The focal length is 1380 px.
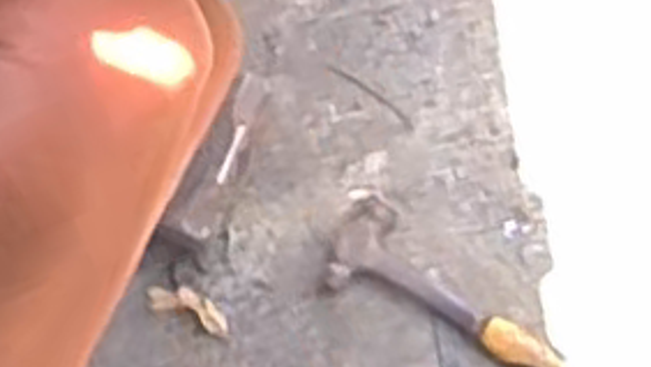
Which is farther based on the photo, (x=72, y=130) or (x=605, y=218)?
(x=605, y=218)

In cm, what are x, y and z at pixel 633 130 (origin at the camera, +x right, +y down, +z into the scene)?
(29.9, -5.2, 132.4)

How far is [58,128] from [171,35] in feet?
0.06

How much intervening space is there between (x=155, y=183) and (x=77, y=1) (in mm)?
26

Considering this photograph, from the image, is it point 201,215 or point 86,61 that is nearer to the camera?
point 86,61

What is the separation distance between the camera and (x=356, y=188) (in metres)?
1.24

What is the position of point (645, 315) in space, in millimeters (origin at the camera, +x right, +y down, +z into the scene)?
(287, 118, 1217)

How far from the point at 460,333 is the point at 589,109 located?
287 mm

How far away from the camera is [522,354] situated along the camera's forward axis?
3.808 ft

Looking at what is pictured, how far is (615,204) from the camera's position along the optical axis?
1283mm

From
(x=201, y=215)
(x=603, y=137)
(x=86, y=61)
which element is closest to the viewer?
(x=86, y=61)

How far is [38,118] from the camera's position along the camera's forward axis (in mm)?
164

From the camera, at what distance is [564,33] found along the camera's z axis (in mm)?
1379

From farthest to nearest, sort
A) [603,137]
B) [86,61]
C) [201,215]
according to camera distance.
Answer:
[603,137] → [201,215] → [86,61]

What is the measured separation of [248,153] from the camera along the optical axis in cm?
121.4

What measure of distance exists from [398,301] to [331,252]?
0.239ft

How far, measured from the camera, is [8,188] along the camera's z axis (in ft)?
0.54

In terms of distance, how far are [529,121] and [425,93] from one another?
13.3cm

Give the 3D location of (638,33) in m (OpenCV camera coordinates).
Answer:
(0.311, -0.150, 1.359)

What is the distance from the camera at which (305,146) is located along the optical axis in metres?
1.26

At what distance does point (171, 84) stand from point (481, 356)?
1.05 meters

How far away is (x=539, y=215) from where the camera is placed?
121.7 cm

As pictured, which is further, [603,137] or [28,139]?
[603,137]
